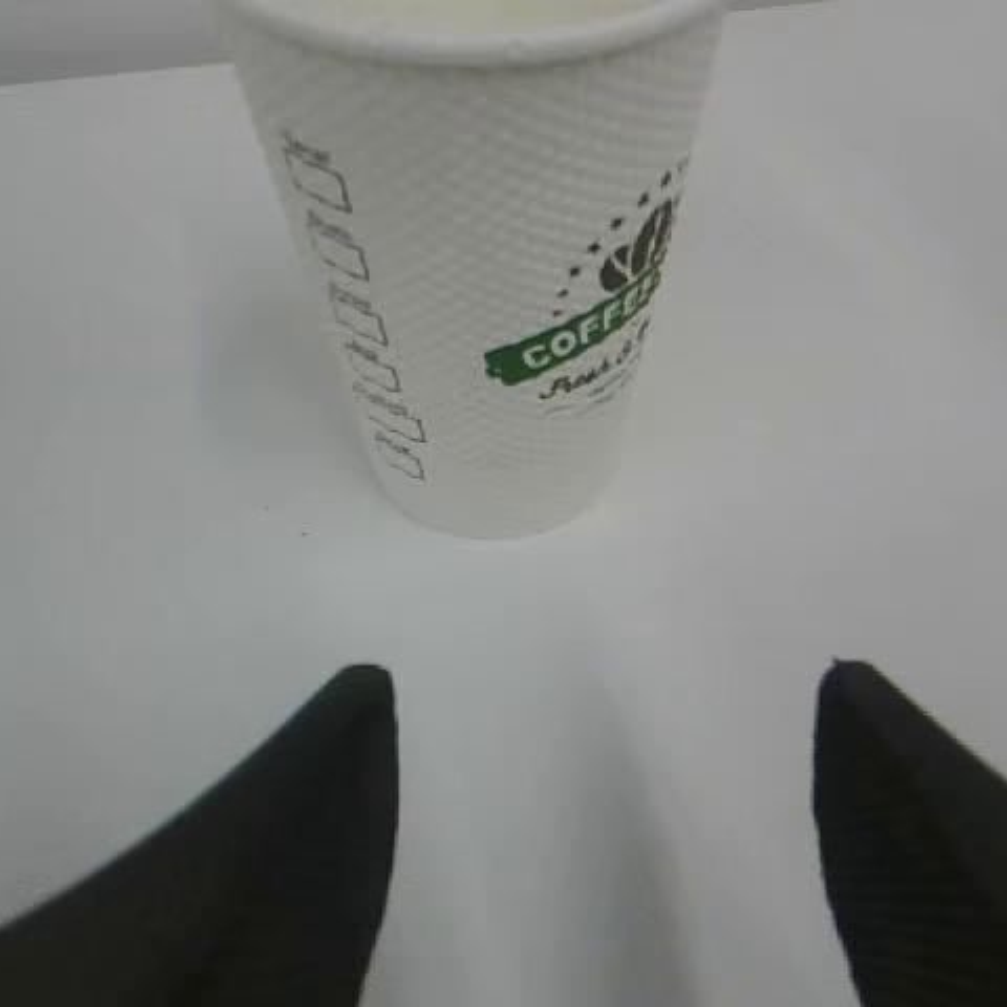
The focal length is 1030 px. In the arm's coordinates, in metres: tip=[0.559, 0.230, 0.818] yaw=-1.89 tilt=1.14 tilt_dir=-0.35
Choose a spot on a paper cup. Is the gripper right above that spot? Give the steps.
Paper cup: at (483, 187)
Where the gripper would land: (576, 951)
Gap right in the image ~ -0.019 m
Gap up in the image ~ 0.066 m
Image right, in the arm's axes = (cos(yaw), sin(yaw)) = (cos(-1.89), sin(-1.89)) = (-0.314, -0.949)
Image up, in the arm's axes = (-sin(yaw), cos(yaw)) = (0.949, -0.314)
Move = gap right * image right + gap up * image up = -0.019 * (-0.314, -0.949) + 0.066 * (0.949, -0.314) = (0.069, -0.003) m
New position = tip + move = (0.559, 0.230) + (0.069, -0.003) = (0.628, 0.227) m
Distance to move = sqrt(0.069**2 + (-0.003)**2) = 0.069 m
Lined up (within 0.02 m)? 0.069 >= 0.02, so no
